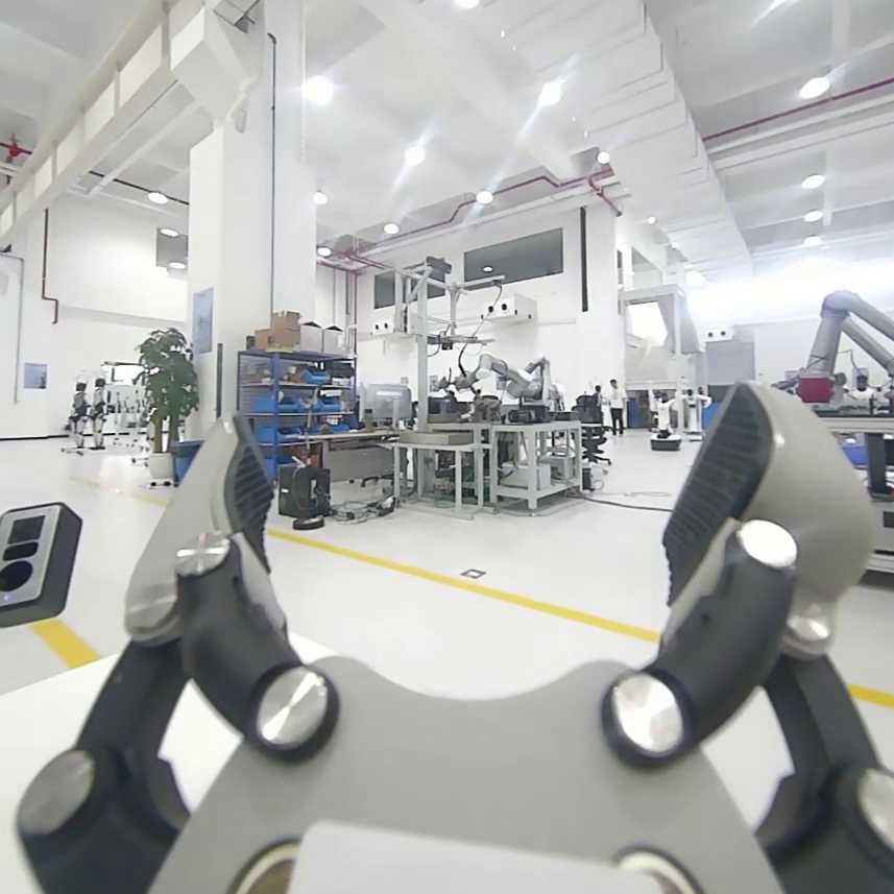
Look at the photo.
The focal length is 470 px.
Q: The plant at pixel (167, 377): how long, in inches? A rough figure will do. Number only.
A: 46
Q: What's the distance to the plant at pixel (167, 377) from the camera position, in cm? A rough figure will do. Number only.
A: 499
